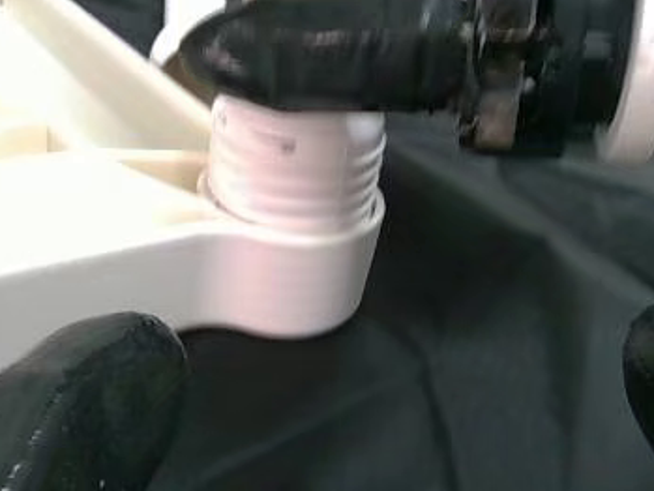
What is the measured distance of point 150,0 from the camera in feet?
1.410

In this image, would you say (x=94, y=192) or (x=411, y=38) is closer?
(x=411, y=38)

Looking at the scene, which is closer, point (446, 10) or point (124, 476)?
point (124, 476)

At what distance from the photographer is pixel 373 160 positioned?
19.3 cm

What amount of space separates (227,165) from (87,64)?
5.57 inches

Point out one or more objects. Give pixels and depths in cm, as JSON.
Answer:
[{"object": "corner socket", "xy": [287, 240], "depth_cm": 18.8}]

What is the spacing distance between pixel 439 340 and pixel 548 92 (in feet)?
0.260

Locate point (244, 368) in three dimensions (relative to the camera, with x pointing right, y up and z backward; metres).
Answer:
(-0.021, -0.031, -0.190)

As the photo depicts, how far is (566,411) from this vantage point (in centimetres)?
19.1

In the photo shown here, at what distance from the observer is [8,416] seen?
0.067 meters

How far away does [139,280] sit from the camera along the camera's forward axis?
18.6cm

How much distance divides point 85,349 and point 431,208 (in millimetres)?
204

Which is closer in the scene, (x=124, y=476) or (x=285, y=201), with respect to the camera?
(x=124, y=476)

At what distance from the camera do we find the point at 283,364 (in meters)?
0.193

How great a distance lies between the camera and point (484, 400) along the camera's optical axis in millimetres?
191

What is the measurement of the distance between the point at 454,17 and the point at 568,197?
6.45 inches

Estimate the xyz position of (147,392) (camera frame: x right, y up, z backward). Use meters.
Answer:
(-0.021, -0.017, -0.089)

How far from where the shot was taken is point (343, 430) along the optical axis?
0.581ft
